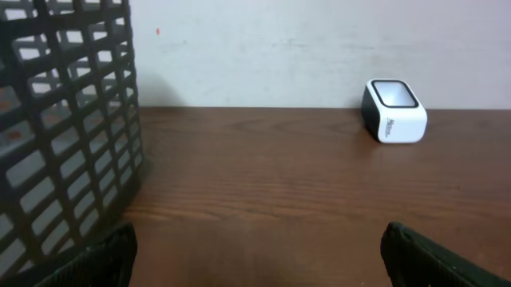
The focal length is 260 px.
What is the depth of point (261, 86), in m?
0.572
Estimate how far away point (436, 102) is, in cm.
61.3
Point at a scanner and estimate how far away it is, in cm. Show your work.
Location: (393, 111)
Opposite edges: (361, 111), (425, 111)
Apparent span = 425 - 361 = 64 px
Real span ≈ 11.5 cm
Distance = focal length * real span / apparent span = 260 * 11.5 / 64 = 46.7 cm
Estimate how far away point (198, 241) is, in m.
0.292
